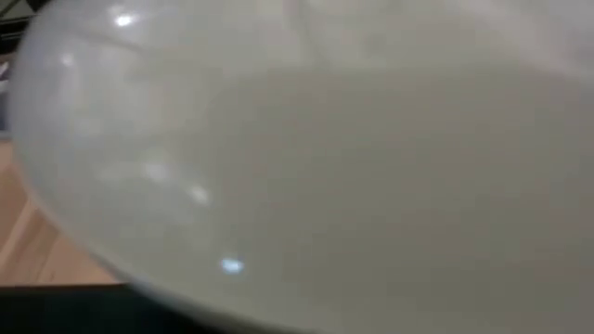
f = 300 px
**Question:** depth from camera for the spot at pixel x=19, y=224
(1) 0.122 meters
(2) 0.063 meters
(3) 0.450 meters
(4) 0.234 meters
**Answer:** 4

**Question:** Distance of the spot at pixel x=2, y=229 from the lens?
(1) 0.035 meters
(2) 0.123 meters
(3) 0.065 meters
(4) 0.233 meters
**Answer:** 4

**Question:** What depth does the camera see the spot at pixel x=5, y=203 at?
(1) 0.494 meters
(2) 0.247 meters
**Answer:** 2

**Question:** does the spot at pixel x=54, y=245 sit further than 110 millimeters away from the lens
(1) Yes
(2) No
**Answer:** 1

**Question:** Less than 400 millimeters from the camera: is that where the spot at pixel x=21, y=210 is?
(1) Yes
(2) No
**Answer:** 1

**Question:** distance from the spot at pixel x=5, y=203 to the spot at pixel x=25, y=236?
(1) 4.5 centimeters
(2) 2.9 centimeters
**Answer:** 1

